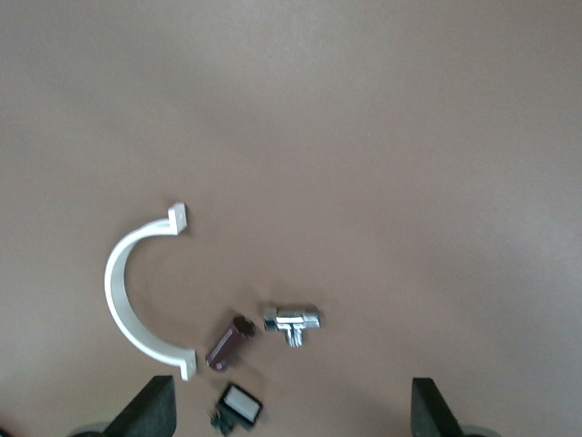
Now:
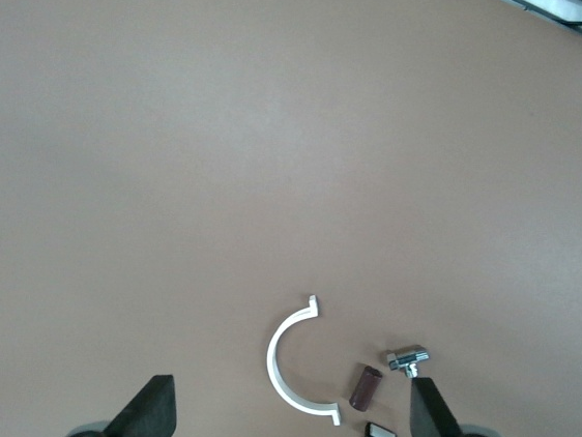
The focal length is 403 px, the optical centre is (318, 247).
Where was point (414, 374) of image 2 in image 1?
[298, 342]
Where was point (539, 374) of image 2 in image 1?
[462, 381]
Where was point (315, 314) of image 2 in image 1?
[176, 231]
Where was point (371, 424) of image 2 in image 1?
[233, 386]
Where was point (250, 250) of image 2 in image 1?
[103, 115]
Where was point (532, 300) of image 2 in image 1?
[485, 286]
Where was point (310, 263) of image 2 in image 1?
[185, 156]
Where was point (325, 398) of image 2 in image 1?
[181, 341]
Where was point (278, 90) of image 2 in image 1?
out of view
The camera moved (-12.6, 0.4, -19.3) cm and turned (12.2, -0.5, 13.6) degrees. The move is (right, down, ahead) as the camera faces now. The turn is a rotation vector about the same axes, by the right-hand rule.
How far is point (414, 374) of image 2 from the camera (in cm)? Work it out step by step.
In image 1: (298, 342)
Lens distortion: small
With the camera's turn undone = (298, 342) rotated by (-12.2, 0.5, -13.6) degrees = (335, 440)
Shift in x = 335 − 414 = -79 px
Pixels from centre = 335 − 318 = 17 px
Depth = (focal length × move right − pixels from centre × move ahead) ÷ shift = (403 × (-12.6) − 17 × (-19.3)) ÷ (-79) = (-5077.8 − (-328.1)) ÷ (-79) = -4749.7 ÷ (-79) = 60.1 cm
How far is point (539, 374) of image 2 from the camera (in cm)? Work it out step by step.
In image 1: (462, 381)
Lens distortion: small
With the camera's turn undone = (462, 381) rotated by (-12.2, 0.5, -13.6) degrees = (520, 441)
Shift in y = 441 − 374 = 67 px
Pixels from centre = 441 − 247 = 194 px
Depth = (focal length × move down − pixels from centre × move ahead) ÷ shift = (403 × 0.4 − 194 × (-19.3)) ÷ 67 = (161.2 − (-3744.2)) ÷ 67 = 3905.4 ÷ 67 = 58.3 cm
